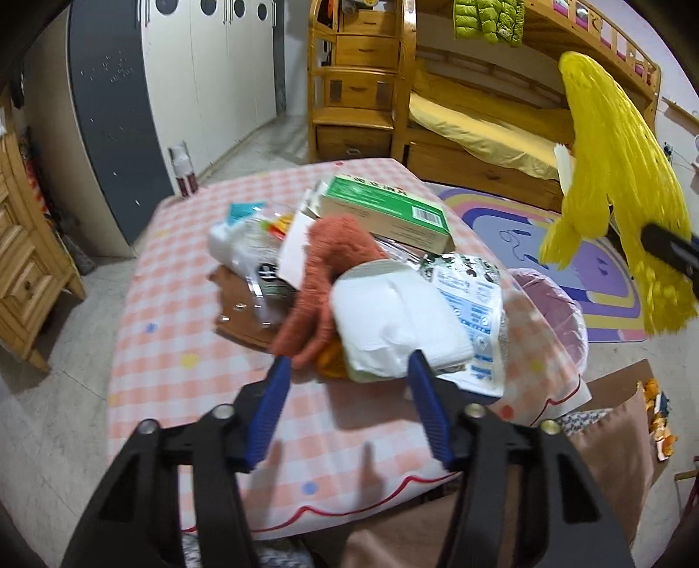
Prompt: Check which of point (382,67) and point (559,324) is farther from the camera.
a: point (382,67) b: point (559,324)
Response: a

Prompt: Which of these is closer to the viewer: point (395,395) or point (173,457)?
a: point (173,457) b: point (395,395)
Response: a

Prompt: Is point (268,78) nearer the camera than point (282,449) is?
a: Yes b: No
Response: b

Prompt: Can you estimate how far point (395,395) is from point (382,67)?
a: 200.4 centimeters b: 304.1 centimeters
Response: a

Prompt: Estimate the camera's range to point (154,341).
a: 20.4 centimeters b: 12.1 centimeters
Response: a

Prompt: Kindly provide the distance between point (154,341) and point (282,449).
a: 28.0 centimeters b: 15.8 centimeters c: 8.9 centimeters d: 5.0 centimeters
Response: b

